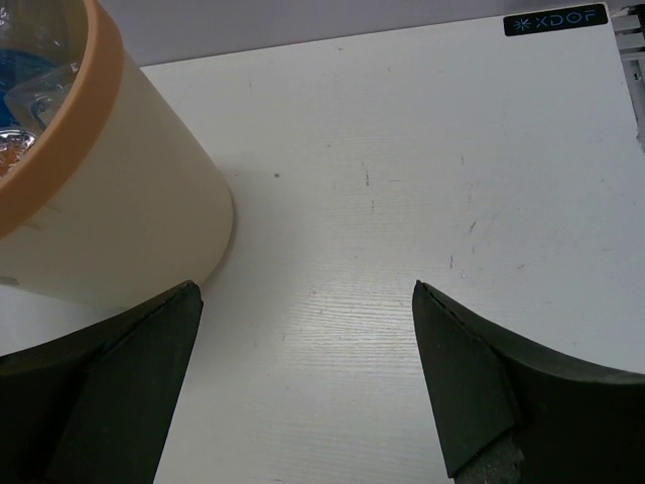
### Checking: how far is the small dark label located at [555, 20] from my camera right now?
18.6 inches or so.

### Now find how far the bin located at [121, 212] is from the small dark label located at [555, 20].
roughly 20.9 inches

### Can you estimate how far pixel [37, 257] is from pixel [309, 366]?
It's about 9.7 inches.

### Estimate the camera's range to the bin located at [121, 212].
Close to 11.7 inches.

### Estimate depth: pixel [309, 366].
Depth: 15.4 inches.

